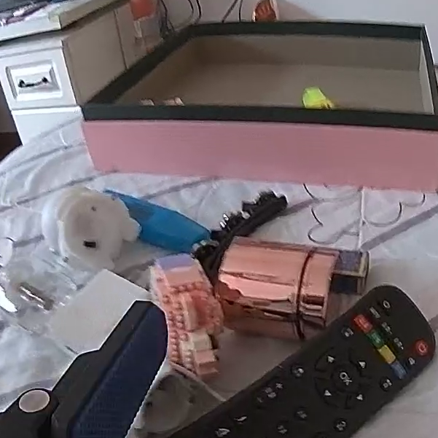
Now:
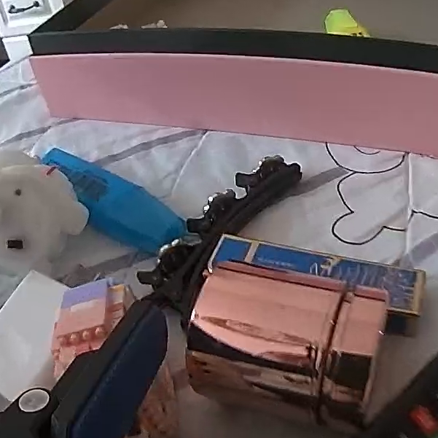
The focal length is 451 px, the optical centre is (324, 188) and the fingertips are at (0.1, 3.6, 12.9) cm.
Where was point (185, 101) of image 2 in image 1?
[200, 157]
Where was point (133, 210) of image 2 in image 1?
[173, 225]
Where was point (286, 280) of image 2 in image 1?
[275, 248]
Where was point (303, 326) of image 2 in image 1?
[285, 271]
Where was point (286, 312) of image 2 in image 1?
[275, 264]
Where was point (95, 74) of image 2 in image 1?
[130, 137]
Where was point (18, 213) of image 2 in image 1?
[93, 223]
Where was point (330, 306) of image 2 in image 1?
[301, 259]
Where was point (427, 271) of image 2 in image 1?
[371, 254]
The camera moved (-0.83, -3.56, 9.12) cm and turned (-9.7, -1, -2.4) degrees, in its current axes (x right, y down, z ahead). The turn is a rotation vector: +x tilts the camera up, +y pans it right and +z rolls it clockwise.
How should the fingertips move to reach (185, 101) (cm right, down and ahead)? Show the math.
In image 1: (200, 157)
Lens distortion: too large to triangulate
Depth by eye ~ 22.6 cm
Right of the camera ~ -7.3 cm
Down from the camera ~ -4.5 cm
From the fingertips = (right, down, depth) - fingertips = (-7.3, -4.5, 22.6) - (0.1, 3.6, 12.9) = (-7.4, -8.1, 9.7) cm
Would closing now pinch that exact spot? no
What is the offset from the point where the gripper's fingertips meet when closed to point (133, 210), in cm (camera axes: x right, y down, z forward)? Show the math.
In image 1: (173, 225)
Lens distortion: large, but it mostly cancels out here
Without the rotation = (173, 225) rotated by (9.7, 1, 2.4) degrees = (182, 142)
Disparity in y = 142 - 210 = -68 px
Pixels from centre = 142 - 188 = -46 px
Depth = (focal length * move down - pixels from centre * move ahead) / disparity = (451 * (-3.56) - (-46) * 9.12) / (-68) = (-1605.56 - (-419.52)) / (-68) = -1186.04 / (-68) = 17.4 cm
Right of the camera ~ -7.9 cm
Down from the camera ~ 0.9 cm
From the fingertips = (right, down, depth) - fingertips = (-7.9, 0.9, 17.4) - (0.1, 3.6, 12.9) = (-8.0, -2.7, 4.5) cm
Would closing now pinch that exact spot? no
